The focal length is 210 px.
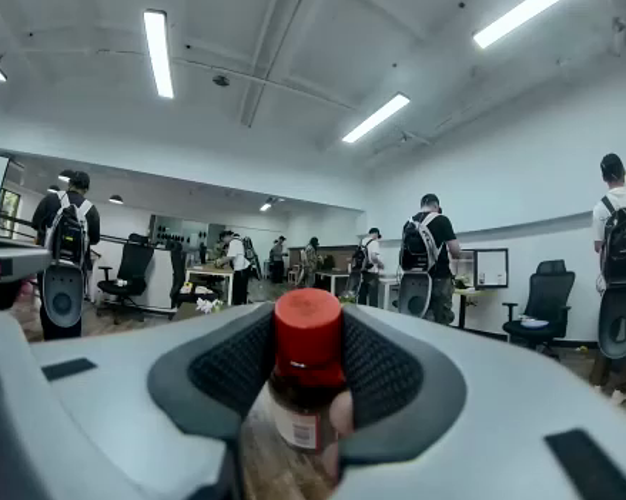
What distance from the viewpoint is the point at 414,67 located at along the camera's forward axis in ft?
6.236

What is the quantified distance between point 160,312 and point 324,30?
431.7 cm

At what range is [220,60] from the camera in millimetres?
2043

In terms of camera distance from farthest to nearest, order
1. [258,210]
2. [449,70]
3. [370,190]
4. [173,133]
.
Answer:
[258,210]
[370,190]
[173,133]
[449,70]

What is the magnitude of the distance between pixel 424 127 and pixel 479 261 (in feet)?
7.572

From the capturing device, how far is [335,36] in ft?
5.399

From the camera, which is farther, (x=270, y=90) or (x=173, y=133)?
(x=173, y=133)

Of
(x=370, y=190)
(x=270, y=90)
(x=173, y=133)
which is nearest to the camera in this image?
(x=270, y=90)

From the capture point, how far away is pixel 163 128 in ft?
9.206

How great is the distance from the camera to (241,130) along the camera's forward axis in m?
3.378

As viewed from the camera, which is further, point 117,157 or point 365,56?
point 117,157

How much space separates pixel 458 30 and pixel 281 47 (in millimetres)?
1994

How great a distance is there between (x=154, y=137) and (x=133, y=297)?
8.387 ft

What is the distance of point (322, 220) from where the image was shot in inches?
263.76

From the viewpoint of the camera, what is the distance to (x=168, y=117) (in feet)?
9.246

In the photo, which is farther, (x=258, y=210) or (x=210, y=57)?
(x=258, y=210)

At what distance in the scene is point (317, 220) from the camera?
274.74 inches

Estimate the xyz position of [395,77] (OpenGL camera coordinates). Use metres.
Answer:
(1.105, 2.187, -2.120)

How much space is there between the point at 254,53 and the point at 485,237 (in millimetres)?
3868

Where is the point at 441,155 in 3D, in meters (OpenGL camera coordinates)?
(2.109, 1.446, -2.959)

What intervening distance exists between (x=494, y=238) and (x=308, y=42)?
3.462 metres

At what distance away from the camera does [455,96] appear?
86.65 inches

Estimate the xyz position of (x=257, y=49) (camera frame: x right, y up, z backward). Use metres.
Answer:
(-0.666, 2.278, -1.768)
